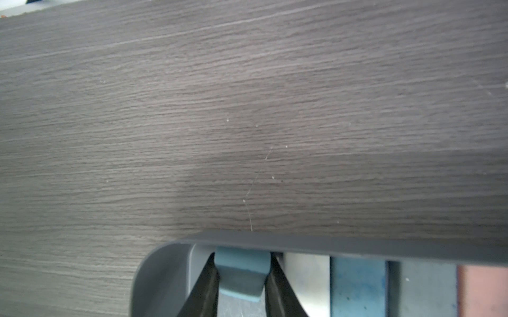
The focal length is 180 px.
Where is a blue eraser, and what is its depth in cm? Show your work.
Location: (240, 278)
Edges: (218, 272), (266, 277)
Apparent size = √((266 − 218)² + (277 − 272)²) = 48 px
True size ≈ 2.1 cm
Depth = focal length × true size ÷ apparent size = 180 × 2.1 ÷ 48 = 7.9 cm
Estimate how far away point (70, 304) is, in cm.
13.8
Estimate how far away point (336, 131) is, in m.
0.111
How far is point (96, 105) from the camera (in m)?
0.146
